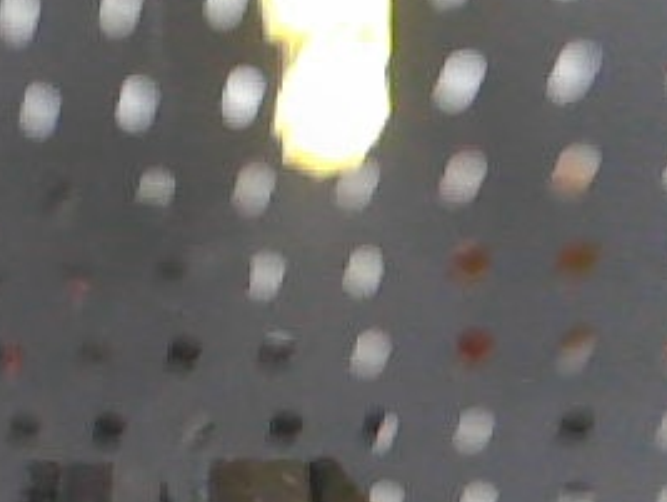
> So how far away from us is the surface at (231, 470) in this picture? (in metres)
0.105 metres
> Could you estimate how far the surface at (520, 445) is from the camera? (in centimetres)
21.8 centimetres
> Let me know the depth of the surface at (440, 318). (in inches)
8.1 inches
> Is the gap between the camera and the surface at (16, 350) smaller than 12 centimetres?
no
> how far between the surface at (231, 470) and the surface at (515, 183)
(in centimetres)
10.0 centimetres
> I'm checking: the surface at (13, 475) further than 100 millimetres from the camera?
yes
